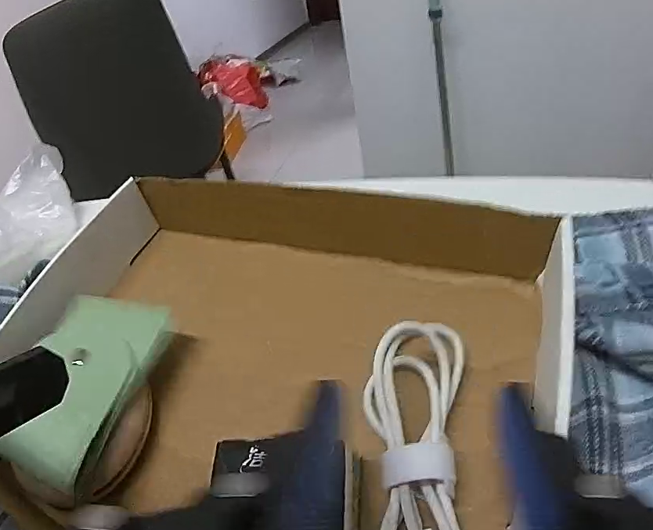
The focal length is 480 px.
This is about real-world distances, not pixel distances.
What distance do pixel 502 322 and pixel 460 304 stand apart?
0.068 ft

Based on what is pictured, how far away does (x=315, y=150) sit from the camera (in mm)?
2003

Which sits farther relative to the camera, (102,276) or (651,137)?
(651,137)

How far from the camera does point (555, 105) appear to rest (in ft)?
3.569

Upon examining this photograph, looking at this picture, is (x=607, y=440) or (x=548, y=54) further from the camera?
(x=548, y=54)

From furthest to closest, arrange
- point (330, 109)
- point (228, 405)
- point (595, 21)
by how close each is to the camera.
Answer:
point (330, 109), point (595, 21), point (228, 405)

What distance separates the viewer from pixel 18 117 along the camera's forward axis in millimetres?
1518

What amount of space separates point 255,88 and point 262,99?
7.5 cm

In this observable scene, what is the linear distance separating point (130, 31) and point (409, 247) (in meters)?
0.860

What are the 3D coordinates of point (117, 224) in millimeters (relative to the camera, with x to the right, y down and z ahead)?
(-123, -23, 263)

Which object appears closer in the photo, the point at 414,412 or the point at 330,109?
the point at 414,412

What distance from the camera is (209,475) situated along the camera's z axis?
17.0 cm

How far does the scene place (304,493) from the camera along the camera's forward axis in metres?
0.081

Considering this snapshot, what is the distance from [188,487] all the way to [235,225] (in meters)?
0.141

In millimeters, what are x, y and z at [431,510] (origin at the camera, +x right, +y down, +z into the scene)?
(30, 77, 134)

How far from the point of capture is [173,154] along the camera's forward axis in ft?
3.416

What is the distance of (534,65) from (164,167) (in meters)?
0.918

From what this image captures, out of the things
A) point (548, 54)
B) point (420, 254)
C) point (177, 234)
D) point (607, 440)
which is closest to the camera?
point (607, 440)

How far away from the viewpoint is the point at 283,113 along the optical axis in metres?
2.400

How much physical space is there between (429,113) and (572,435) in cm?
119.1

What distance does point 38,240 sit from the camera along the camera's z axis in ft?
1.014

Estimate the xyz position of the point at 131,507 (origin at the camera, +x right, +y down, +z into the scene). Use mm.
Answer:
(-82, 94, 163)

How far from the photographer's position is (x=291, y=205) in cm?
23.5
